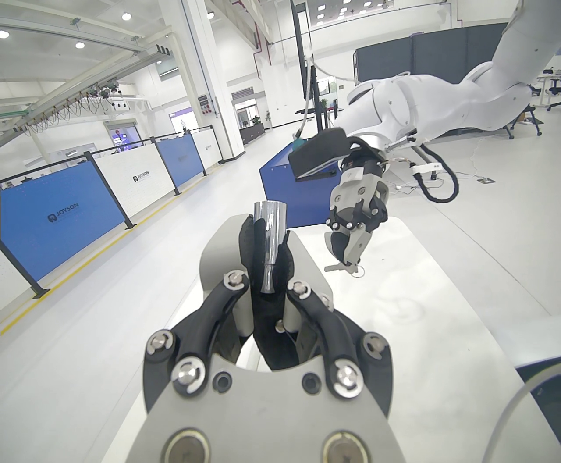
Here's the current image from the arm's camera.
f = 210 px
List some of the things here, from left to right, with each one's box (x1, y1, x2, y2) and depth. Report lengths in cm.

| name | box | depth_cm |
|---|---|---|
| blue barrier panel | [0, 162, 123, 280] | 230.7 |
| white barrier panel | [96, 144, 174, 217] | 370.2 |
| white desk | [103, 218, 561, 463] | 26.8 |
| blue barrier panel | [156, 134, 203, 186] | 472.6 |
| white barrier panel | [192, 128, 222, 168] | 560.6 |
| blue barrier panel | [259, 142, 341, 228] | 78.3 |
| dark gray partition screen | [354, 23, 506, 83] | 252.8 |

